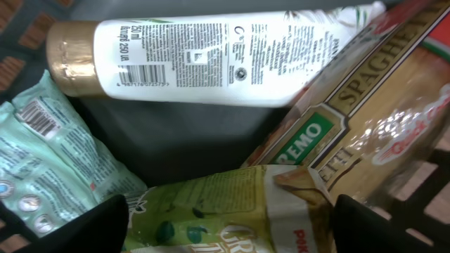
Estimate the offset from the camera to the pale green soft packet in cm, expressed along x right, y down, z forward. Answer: (-11.0, 3.1, 15.3)
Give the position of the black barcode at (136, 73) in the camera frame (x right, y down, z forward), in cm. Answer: (-5.2, -3.1, 13.2)
